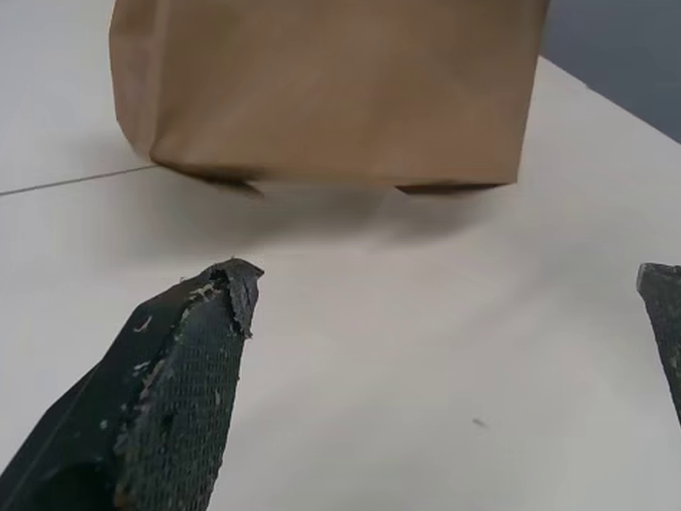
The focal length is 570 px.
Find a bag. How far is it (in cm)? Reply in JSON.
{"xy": [308, 33], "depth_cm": 24.7}
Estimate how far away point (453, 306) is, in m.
0.31
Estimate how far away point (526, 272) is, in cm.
34.9
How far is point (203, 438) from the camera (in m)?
0.08
